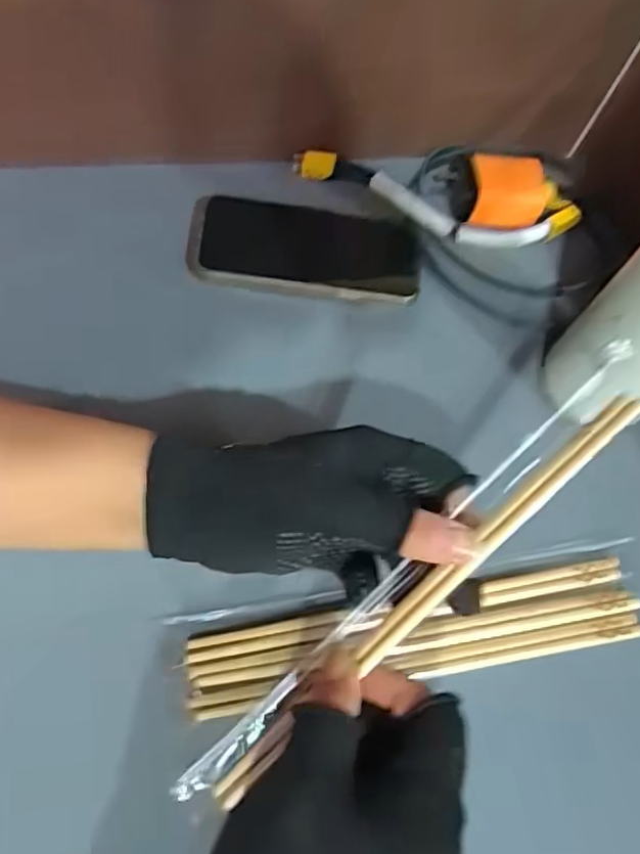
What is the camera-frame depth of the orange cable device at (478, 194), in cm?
45.7
